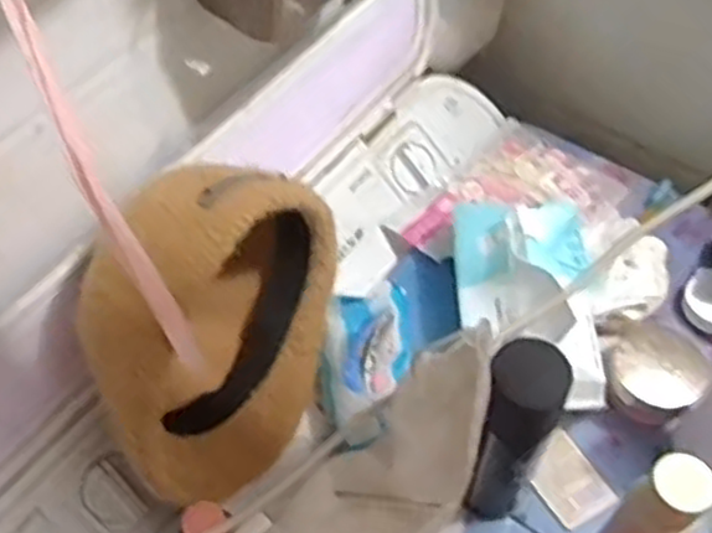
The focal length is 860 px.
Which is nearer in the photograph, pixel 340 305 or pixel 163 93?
pixel 163 93

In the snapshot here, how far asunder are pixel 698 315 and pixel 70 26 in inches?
22.24

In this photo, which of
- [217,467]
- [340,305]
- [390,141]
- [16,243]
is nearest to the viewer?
[16,243]

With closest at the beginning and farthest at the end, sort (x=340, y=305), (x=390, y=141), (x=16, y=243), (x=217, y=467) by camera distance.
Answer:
(x=16, y=243)
(x=217, y=467)
(x=340, y=305)
(x=390, y=141)

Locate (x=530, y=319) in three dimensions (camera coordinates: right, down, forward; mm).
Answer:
(134, 41, 675)

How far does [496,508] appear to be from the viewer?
67.5 cm

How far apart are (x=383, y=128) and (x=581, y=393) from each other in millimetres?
324

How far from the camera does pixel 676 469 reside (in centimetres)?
50.2

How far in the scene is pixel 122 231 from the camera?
0.481m

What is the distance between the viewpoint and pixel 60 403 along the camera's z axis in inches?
24.96

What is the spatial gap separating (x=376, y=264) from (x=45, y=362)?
328 millimetres

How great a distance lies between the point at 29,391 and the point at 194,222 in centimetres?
19.0

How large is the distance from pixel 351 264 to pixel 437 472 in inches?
12.93

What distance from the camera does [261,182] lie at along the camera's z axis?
596mm

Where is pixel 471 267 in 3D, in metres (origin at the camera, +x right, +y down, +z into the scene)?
(0.096, 0.001, 0.723)

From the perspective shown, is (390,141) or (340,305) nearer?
(340,305)

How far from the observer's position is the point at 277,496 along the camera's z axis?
620 mm

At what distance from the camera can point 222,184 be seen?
1.888 ft

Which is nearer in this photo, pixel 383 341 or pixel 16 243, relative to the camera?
pixel 16 243

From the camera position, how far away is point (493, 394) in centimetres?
51.2

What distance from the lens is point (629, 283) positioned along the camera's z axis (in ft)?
2.458

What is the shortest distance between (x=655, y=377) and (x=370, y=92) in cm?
36.5

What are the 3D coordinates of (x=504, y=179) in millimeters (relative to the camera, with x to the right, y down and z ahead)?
(143, -85, 849)
